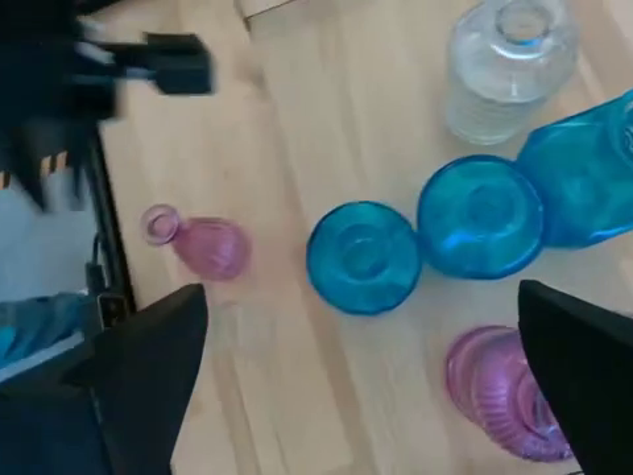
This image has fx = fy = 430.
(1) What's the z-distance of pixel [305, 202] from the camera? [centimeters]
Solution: 32.8 cm
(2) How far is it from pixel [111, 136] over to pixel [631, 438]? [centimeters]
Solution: 58.4 cm
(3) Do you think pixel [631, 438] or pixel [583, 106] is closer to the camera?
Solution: pixel [631, 438]
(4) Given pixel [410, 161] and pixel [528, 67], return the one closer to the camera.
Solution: pixel [528, 67]
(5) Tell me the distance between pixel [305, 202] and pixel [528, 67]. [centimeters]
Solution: 17.1 cm
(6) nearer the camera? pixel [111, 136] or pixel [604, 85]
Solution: pixel [604, 85]
